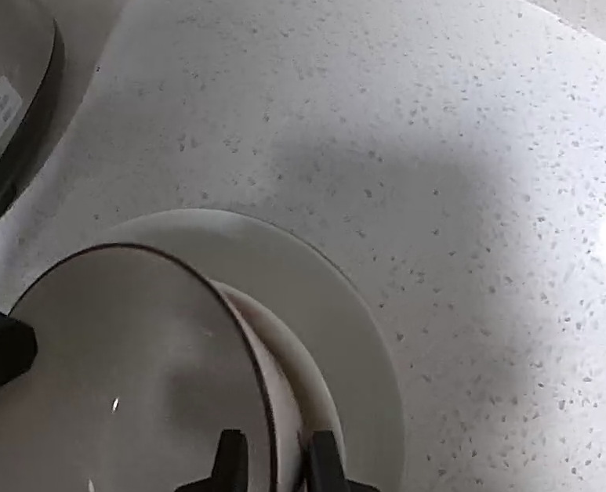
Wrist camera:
- Locate a white plate with one point. It may not be in the frame, in which case answer 'absent'.
- (350, 345)
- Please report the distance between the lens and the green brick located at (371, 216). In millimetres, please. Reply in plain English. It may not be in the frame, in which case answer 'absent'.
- absent
